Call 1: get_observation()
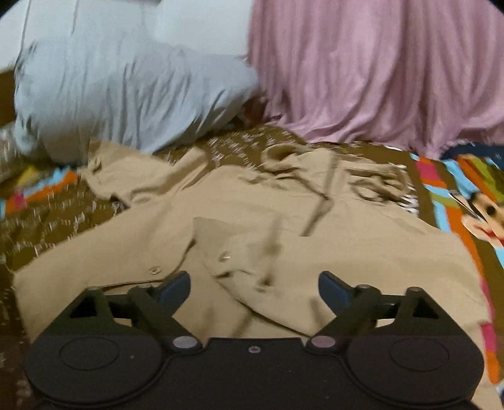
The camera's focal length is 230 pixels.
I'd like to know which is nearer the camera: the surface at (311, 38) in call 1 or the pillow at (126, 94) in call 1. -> The pillow at (126, 94) in call 1.
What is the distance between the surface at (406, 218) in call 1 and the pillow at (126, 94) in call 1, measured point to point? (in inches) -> Around 30.3 inches.
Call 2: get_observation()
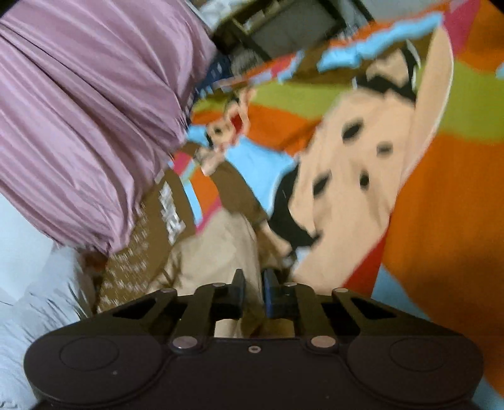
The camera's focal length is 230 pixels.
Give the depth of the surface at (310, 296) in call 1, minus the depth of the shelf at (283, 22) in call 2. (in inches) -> -42.1 inches.
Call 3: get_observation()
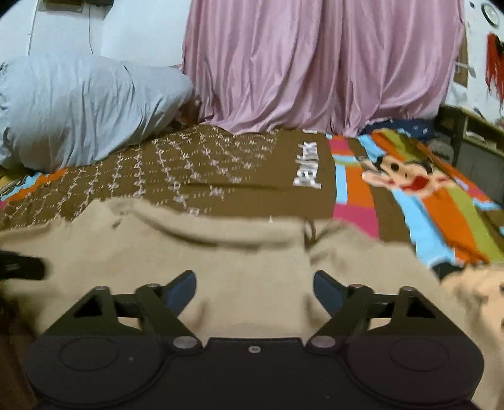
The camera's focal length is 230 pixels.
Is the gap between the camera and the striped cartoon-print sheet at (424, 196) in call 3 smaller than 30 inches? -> Yes.
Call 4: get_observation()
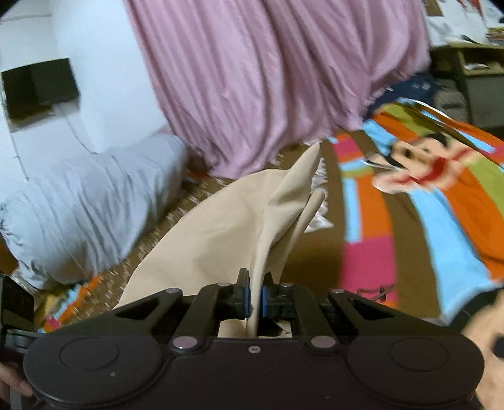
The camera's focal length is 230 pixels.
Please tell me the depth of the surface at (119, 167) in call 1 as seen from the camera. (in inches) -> Around 21.7 inches.
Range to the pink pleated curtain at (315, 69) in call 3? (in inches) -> Around 41.3 inches.
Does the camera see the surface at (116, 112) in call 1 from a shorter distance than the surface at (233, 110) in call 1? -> Yes.
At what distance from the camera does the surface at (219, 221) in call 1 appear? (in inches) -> Around 13.5 inches.
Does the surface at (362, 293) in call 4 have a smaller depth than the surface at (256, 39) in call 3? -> Yes.
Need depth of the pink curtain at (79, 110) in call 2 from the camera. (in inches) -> Around 35.5 inches.
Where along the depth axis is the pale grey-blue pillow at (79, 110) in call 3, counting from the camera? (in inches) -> Around 22.9 inches.
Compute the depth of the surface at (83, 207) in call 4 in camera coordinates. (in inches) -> Around 28.3 inches.
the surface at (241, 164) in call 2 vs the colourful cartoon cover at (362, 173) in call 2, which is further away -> The surface at (241, 164) in call 2.
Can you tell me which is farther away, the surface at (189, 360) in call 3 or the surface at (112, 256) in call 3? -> The surface at (112, 256) in call 3.
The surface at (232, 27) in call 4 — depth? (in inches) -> Around 33.9 inches.
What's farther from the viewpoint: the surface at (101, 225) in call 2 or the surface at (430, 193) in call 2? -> The surface at (101, 225) in call 2.
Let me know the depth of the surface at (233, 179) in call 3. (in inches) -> Around 22.2 inches.
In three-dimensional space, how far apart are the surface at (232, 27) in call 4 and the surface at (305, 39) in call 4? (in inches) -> Around 14.2 inches.
